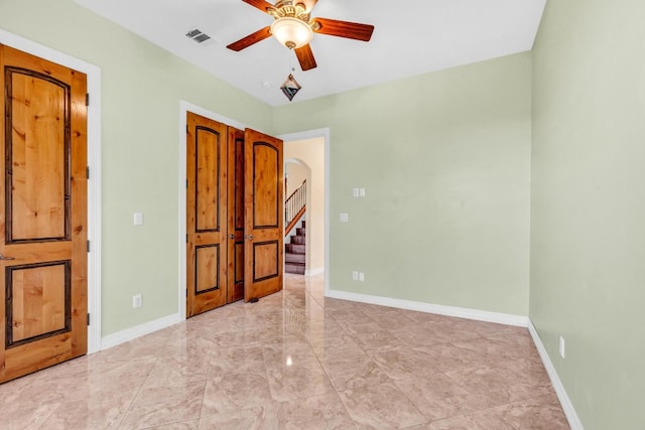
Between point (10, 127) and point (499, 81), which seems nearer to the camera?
point (10, 127)

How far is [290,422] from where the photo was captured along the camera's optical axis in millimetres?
1797

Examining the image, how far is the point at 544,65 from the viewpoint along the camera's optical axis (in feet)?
8.73

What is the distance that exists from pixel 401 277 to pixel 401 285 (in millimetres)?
106

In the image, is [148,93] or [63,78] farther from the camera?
[148,93]

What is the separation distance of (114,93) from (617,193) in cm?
372

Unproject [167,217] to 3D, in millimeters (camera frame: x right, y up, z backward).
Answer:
(-1713, -22, -3363)

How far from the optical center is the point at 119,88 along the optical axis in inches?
114

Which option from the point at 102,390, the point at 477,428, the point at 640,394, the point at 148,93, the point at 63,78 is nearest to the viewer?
the point at 640,394

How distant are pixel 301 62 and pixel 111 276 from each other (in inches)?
105

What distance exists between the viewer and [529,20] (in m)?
2.81

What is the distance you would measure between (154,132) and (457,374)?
3.63m

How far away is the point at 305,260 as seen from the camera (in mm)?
6352

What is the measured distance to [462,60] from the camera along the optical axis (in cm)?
357

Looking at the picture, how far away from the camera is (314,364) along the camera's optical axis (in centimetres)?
250

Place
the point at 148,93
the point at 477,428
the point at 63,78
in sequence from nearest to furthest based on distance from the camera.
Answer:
the point at 477,428 < the point at 63,78 < the point at 148,93

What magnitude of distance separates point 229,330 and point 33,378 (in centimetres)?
150

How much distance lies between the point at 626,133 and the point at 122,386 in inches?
126

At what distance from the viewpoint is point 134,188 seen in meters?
3.03

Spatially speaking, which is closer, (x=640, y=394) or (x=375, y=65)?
(x=640, y=394)

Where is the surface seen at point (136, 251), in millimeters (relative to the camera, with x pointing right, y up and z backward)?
(-1866, -364, -3049)

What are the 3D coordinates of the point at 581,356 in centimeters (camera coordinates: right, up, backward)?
(142, -78, -167)

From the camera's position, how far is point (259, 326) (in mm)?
3324
